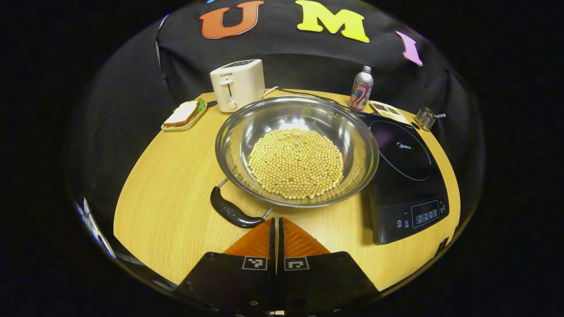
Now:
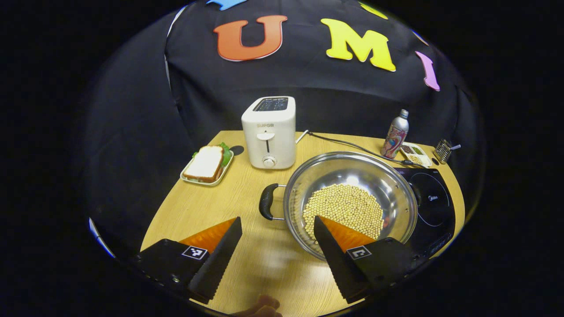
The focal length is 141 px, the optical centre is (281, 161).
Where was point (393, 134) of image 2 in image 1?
[356, 86]
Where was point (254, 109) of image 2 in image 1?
[223, 67]
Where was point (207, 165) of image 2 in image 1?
[183, 113]
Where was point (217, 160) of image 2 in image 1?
[192, 109]
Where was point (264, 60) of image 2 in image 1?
[241, 35]
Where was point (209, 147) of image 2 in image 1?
[187, 102]
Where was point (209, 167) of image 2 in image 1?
[184, 115]
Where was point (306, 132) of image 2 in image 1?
[276, 88]
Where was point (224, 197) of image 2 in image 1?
[193, 136]
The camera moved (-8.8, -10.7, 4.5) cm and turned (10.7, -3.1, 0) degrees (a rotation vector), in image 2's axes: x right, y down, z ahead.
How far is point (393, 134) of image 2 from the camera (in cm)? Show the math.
Match in image 1: (356, 86)
Lens distortion: too large to triangulate
Depth by eye ~ 32.0 cm
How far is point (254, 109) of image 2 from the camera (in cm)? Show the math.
Match in image 1: (223, 67)
Lens distortion: too large to triangulate
Depth by eye ~ 32.1 cm
